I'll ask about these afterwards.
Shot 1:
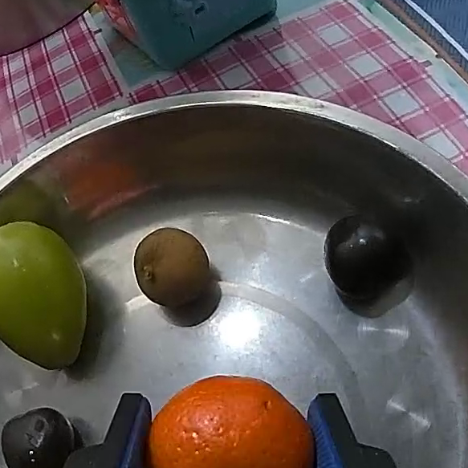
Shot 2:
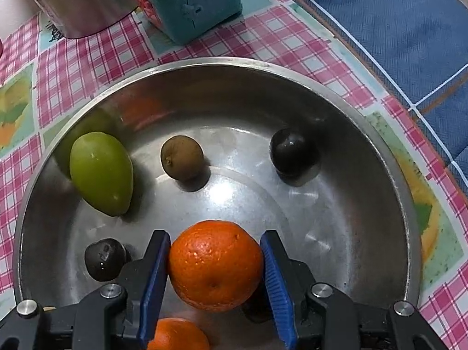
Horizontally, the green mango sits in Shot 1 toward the left.
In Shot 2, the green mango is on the left.
